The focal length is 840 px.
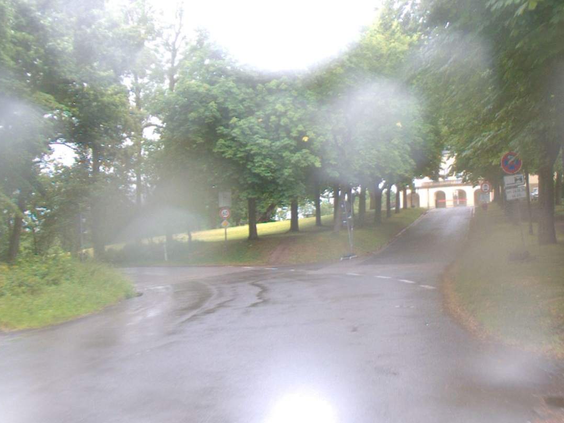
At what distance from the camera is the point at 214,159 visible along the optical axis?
46.9 meters

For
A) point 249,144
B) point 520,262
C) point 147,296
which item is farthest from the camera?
point 249,144

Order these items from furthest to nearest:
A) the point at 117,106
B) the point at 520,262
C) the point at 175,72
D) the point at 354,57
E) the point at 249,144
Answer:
1. the point at 175,72
2. the point at 354,57
3. the point at 249,144
4. the point at 117,106
5. the point at 520,262

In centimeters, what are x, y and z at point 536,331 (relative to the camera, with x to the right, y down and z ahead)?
(353, 159, 1162)

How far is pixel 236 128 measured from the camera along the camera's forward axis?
45.1 meters

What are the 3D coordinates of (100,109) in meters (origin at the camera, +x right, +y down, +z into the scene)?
(-7.59, -4.06, 35.33)

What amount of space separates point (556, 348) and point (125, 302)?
16969 mm

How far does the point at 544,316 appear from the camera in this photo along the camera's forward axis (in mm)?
12207

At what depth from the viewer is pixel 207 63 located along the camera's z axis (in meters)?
47.4

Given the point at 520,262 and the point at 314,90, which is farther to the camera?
the point at 314,90

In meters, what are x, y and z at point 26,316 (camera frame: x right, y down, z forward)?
(-5.50, 2.17, 18.25)

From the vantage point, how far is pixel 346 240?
4823 centimetres

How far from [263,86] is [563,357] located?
3752 centimetres

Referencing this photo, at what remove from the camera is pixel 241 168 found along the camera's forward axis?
5004 cm

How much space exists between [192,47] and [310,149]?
904 cm

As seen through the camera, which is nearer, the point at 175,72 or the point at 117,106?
the point at 117,106

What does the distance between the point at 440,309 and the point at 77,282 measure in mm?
15200

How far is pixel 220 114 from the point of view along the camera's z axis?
150 feet

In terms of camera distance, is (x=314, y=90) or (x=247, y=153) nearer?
(x=247, y=153)

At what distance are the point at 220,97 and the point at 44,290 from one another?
23578 millimetres

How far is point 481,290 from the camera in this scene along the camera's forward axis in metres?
17.9

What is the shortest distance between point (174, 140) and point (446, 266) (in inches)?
745

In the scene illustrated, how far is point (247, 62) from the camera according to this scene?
48039mm
